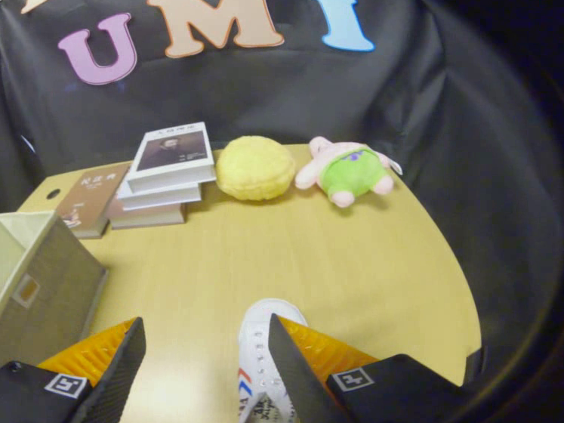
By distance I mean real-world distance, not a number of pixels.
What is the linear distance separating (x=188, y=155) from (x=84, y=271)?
12.76 inches

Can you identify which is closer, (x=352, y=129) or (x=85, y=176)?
(x=85, y=176)

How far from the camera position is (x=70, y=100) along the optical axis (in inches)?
23.17

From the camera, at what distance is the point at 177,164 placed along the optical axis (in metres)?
0.432

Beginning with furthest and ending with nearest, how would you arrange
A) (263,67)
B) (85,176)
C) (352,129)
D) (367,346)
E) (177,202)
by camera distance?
(352,129)
(263,67)
(85,176)
(177,202)
(367,346)

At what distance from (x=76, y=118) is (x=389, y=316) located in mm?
1153

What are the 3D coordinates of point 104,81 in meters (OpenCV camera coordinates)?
(-0.565, -0.555, 0.593)

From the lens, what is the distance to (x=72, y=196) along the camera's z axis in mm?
473

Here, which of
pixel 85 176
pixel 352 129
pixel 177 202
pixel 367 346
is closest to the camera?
pixel 367 346

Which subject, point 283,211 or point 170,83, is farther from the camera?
point 170,83

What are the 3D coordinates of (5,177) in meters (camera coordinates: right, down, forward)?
(-1.077, -0.200, 0.516)

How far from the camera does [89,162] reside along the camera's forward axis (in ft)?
2.578

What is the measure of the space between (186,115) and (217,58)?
0.848ft

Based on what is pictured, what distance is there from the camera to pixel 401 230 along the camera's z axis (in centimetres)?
45.5

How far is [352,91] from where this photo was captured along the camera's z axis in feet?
2.310

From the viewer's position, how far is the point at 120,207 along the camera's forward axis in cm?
43.4

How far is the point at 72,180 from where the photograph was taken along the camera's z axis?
1.963 ft

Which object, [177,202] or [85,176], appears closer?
[177,202]

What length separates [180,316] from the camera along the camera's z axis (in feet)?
0.996

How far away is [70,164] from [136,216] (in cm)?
73.4

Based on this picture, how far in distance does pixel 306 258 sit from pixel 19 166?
3.833ft

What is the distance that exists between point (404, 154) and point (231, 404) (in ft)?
3.250

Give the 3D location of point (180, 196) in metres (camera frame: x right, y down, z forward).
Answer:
(-0.190, -0.034, 0.443)
